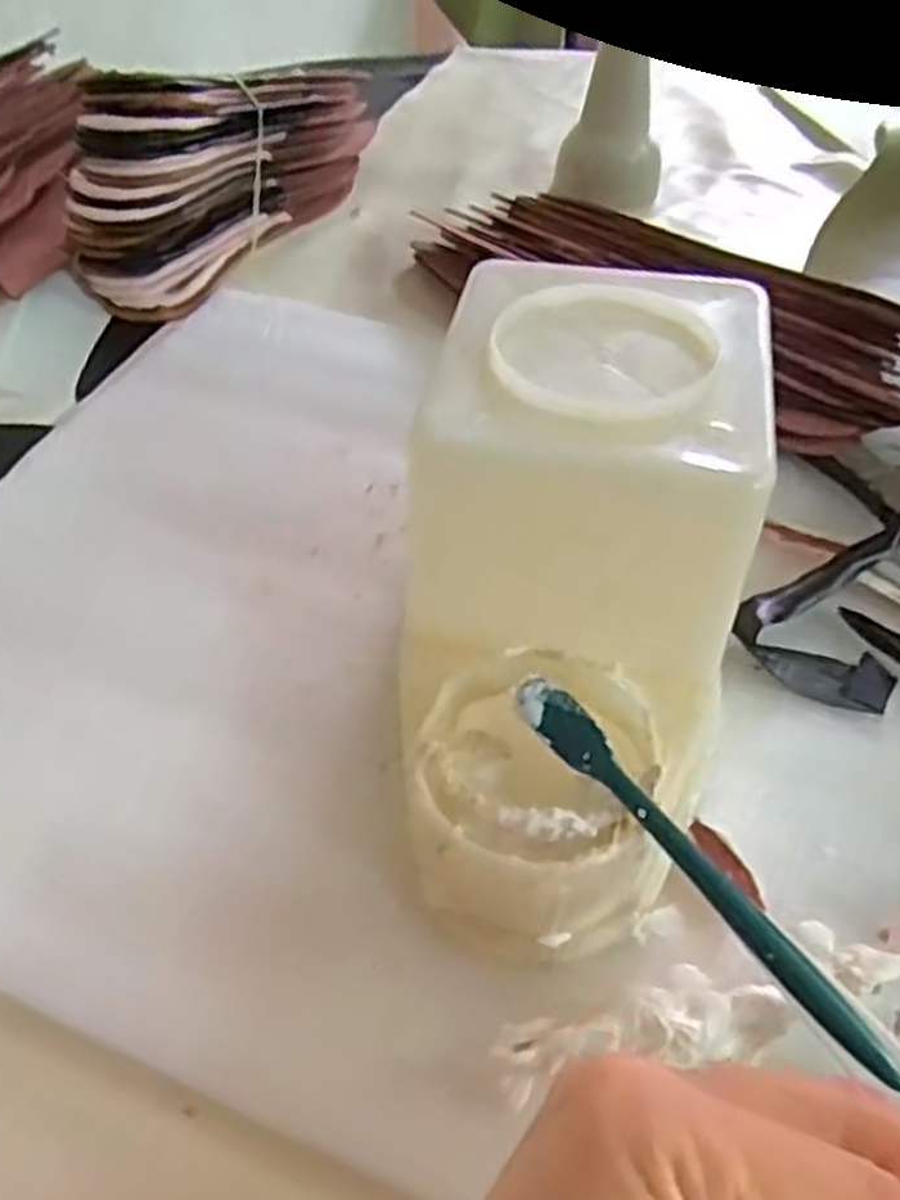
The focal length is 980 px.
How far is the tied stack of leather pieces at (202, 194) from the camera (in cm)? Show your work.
Endpoints: (65, 181), (355, 181)
True size ≈ 17.4 cm
Apparent size = 355 - 65 = 290 px
Depth = focal length * true size / apparent size = 980 * 17.4 / 290 = 58.8 cm
